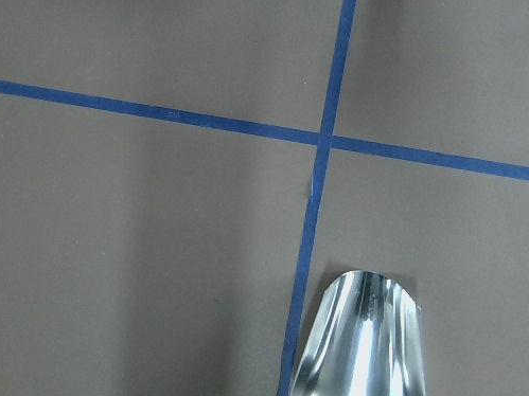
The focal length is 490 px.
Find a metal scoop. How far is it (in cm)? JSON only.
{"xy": [364, 352], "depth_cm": 36.3}
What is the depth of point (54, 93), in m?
0.398
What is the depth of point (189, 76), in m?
0.392
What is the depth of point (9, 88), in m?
0.400
